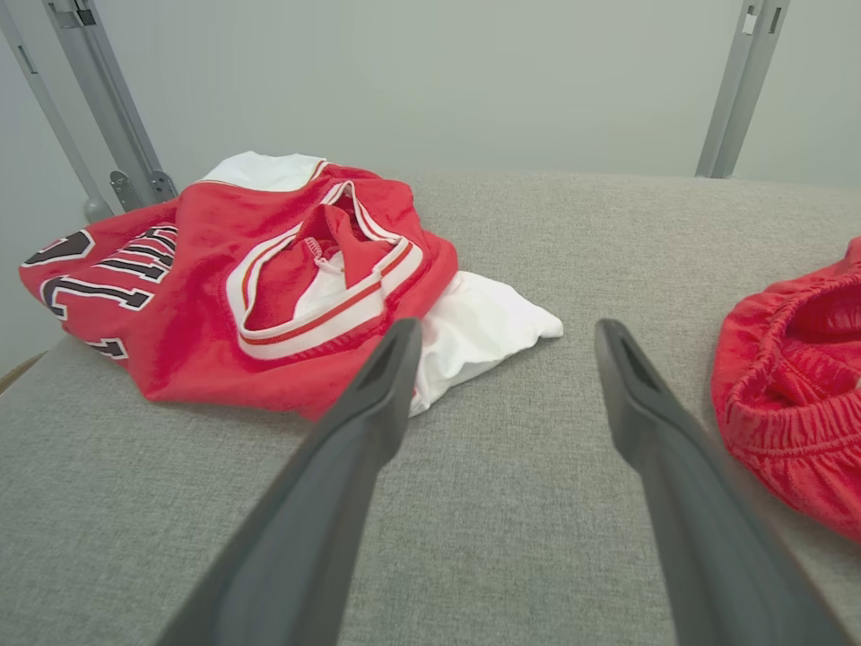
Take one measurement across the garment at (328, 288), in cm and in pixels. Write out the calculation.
Real size ≈ 28.6 cm
Opposite edges: (32, 255), (548, 313)
Size in the image = sqrt((548 - 32)^2 + (313 - 255)^2) = 519 px
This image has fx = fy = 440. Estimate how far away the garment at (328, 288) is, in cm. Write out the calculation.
Depth = focal length * real size / size in the image = 440 * 28.6 / 519 = 24.2 cm
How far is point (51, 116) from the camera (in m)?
0.531
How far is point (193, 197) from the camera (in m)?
0.276
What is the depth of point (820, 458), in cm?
14.8
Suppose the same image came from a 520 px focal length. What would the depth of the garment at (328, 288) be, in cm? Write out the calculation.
Depth = focal length * real size / size in the image = 520 * 28.6 / 519 = 28.7 cm
